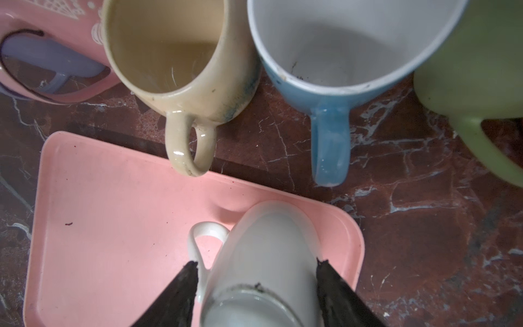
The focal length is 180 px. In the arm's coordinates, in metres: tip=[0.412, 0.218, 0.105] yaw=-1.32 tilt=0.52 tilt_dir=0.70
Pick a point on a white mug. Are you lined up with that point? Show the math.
White mug: pixel (257, 288)
Spot straight below the gripper: (252, 270)
Error right in the image ≈ 0.006 m
Error up in the image ≈ 0.002 m
Image right, in the arm's axes = (cos(yaw), sin(yaw)) = (cos(-1.32), sin(-1.32)) = (0.248, -0.969)
Image up, in the arm's axes = (-sin(yaw), cos(yaw)) = (0.969, 0.248)
Move = error right * image right + error up * image up = 0.006 * (0.248, -0.969) + 0.002 * (0.969, 0.248) = (0.003, -0.005) m
Target = tip + move = (0.412, 0.218) + (0.003, -0.005) = (0.415, 0.213) m
Distance to move = sqrt(0.003^2 + (-0.005)^2) = 0.006 m
Lined up (within 0.02 m)? 0.006 < 0.02, so yes
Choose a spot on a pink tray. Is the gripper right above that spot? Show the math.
Pink tray: pixel (104, 262)
Spot straight below the gripper: (252, 270)
Error right in the image ≈ -0.214 m
Error up in the image ≈ -0.065 m (measured parallel to the ground, though from here the point appears above the landing spot)
Image right, in the arm's axes = (cos(yaw), sin(yaw)) = (cos(-1.32), sin(-1.32)) = (0.248, -0.969)
Image up, in the arm's axes = (-sin(yaw), cos(yaw)) = (0.969, 0.248)
Move = error right * image right + error up * image up = -0.214 * (0.248, -0.969) + (-0.065) * (0.969, 0.248) = (-0.116, 0.191) m
Target = tip + move = (0.412, 0.218) + (-0.116, 0.191) = (0.296, 0.409) m
Distance to move = sqrt((-0.116)^2 + 0.191^2) = 0.223 m
Lined up (within 0.02 m)? 0.223 >= 0.02, so no
